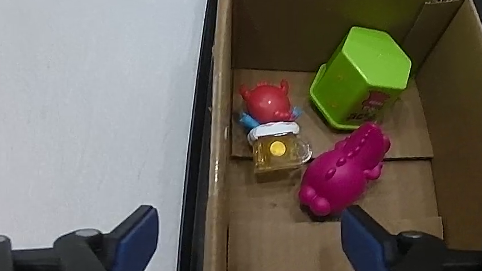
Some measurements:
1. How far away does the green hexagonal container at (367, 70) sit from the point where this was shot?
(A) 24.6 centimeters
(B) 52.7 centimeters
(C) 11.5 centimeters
(A)
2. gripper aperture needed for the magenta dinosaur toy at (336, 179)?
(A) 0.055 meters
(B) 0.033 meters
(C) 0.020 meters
(B)
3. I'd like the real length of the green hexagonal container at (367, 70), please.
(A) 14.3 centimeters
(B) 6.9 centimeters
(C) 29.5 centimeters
(B)
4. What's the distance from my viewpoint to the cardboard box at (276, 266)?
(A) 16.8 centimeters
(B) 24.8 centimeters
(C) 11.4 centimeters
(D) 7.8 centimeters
(B)
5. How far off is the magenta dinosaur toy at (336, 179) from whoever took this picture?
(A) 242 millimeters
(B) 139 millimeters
(A)
